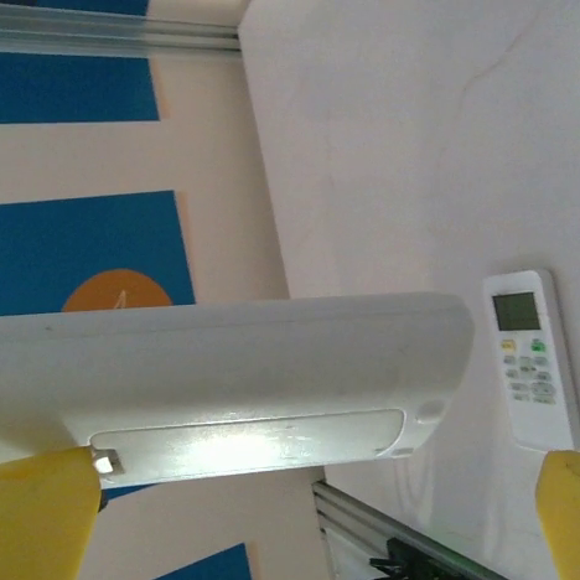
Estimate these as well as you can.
[request] Alignment to the long battery cover at <247, 444>, two components please: lateral and vertical. Measure in cm.
[reply] left: 1.4 cm / up: 0.4 cm
[request] Which way to the white remote at <534, 360> from the tool tip, left or right?
A: left
B: right
[reply] B
[request] What depth does the camera see the long battery cover at <247, 444> at?
A: 9.5 cm
B: 5.7 cm
[reply] A
